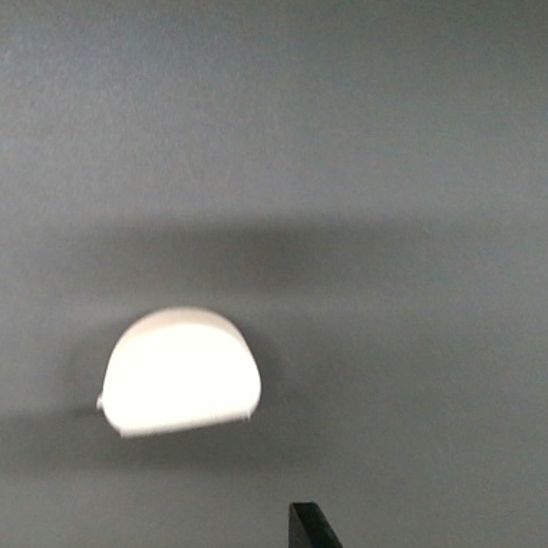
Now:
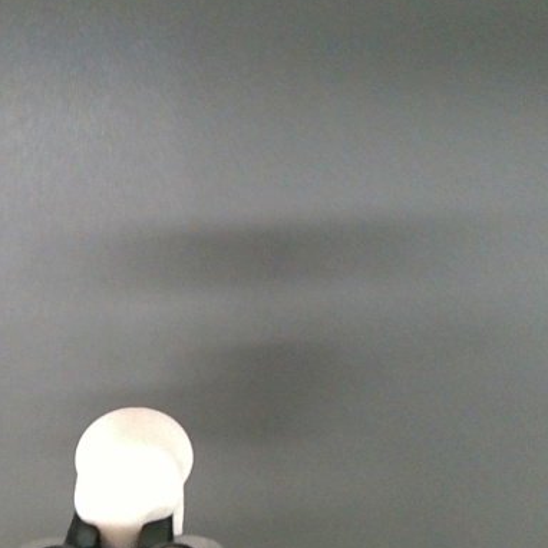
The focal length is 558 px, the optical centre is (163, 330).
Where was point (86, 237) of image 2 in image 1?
[175, 219]
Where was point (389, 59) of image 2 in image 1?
[544, 21]
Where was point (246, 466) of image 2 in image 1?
[334, 488]
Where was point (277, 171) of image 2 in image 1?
[401, 150]
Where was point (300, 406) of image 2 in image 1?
[401, 422]
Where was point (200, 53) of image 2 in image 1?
[324, 6]
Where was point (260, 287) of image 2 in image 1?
[369, 285]
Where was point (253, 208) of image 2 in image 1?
[369, 193]
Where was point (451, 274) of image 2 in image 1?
out of view
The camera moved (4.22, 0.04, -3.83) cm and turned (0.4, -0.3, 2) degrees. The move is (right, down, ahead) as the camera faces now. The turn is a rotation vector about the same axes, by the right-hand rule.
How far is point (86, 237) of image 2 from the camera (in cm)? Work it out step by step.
In image 1: (175, 219)
Lens distortion: small
Corrected for the turn = (175, 219) rotated by (-0.4, 0.3, -2) degrees = (174, 223)
Parallax in x = 174 - 86 = 88 px
Pixels from centre = 174 - 163 = 11 px
Depth = (focal length * move right - pixels from centre * move ahead) / parallax = (558 * 4.22 - 11 * (-3.83)) / 88 = (2354.76 - (-42.13)) / 88 = 2396.89 / 88 = 27.2 cm
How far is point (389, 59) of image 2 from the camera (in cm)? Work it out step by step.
In image 1: (544, 21)
Lens distortion: small
Corrected for the turn = (544, 21) rotated by (-0.4, 0.3, -2) degrees = (536, 12)
Parallax in x = 536 - 389 = 147 px
Pixels from centre = 536 - 163 = 373 px
Depth = (focal length * move right - pixels from centre * move ahead) / parallax = (558 * 4.22 - 373 * (-3.83)) / 147 = (2354.76 - (-1428.59)) / 147 = 3783.35 / 147 = 25.7 cm
